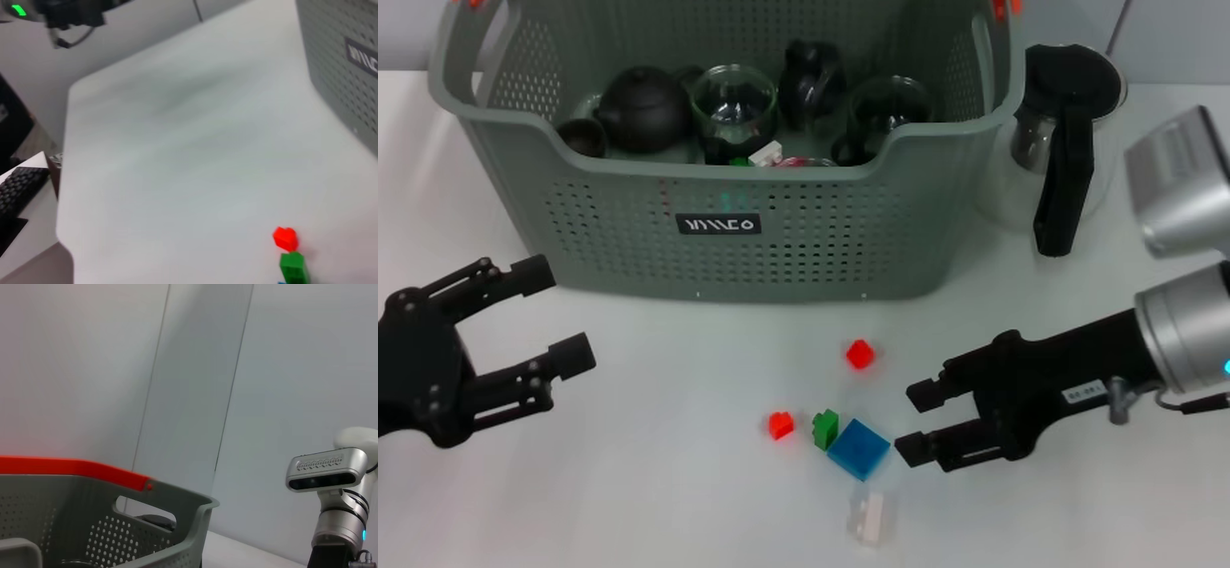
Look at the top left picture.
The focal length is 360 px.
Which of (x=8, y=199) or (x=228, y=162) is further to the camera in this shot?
(x=8, y=199)

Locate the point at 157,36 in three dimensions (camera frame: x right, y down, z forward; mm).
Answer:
(-77, -228, 768)

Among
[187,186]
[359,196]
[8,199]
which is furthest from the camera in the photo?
[8,199]

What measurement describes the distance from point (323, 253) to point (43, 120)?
2.277ft

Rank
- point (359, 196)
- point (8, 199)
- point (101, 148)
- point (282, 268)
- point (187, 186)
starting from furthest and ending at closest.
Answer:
1. point (8, 199)
2. point (101, 148)
3. point (187, 186)
4. point (359, 196)
5. point (282, 268)

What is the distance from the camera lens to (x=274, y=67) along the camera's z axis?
0.489 meters

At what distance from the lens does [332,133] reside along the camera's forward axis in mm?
363

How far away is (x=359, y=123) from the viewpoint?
323 mm

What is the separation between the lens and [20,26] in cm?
70.0

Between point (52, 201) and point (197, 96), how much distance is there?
47.1cm

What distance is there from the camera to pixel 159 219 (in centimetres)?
36.3

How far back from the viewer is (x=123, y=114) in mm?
545

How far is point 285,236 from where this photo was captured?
0.924 ft

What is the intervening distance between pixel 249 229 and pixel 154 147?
18.5cm

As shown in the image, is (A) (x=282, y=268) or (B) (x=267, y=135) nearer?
(A) (x=282, y=268)

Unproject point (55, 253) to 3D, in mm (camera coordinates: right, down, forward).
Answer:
(-268, 214, 703)

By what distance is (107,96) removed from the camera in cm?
60.8

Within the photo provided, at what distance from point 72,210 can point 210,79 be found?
0.854ft

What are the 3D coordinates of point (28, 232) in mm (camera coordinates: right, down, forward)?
(-341, 185, 749)

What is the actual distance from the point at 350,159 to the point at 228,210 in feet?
0.400

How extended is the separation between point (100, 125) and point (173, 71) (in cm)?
14.7

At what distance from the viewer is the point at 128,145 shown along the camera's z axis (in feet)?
1.572

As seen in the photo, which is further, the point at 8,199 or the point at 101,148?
the point at 8,199
